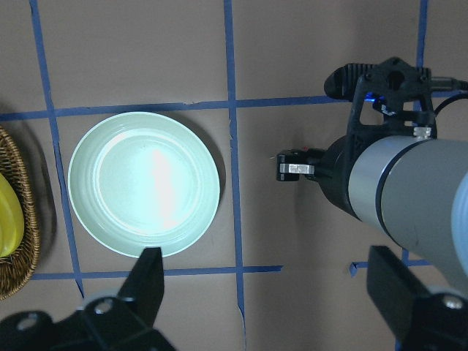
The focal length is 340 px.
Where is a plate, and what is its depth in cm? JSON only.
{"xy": [143, 179], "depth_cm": 45.9}
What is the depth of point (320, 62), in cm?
43.1
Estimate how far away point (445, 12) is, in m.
0.417
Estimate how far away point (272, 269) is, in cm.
49.6
